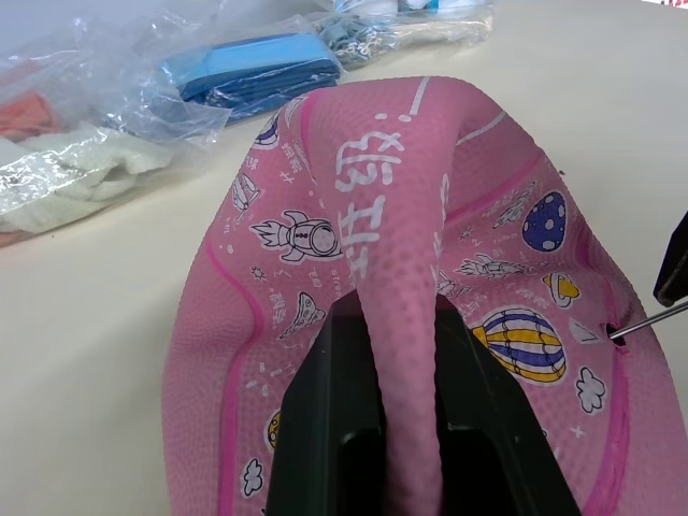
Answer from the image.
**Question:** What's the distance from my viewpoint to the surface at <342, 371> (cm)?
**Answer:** It's about 6.0cm away.

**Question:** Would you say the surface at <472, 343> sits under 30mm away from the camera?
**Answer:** nope

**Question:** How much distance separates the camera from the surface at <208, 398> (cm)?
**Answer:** Estimated at 12.0cm.

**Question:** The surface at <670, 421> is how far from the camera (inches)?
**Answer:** It's 4.3in away.

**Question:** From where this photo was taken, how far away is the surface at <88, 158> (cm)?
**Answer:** 31.5cm from the camera.

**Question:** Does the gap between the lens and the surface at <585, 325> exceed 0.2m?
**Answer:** nope

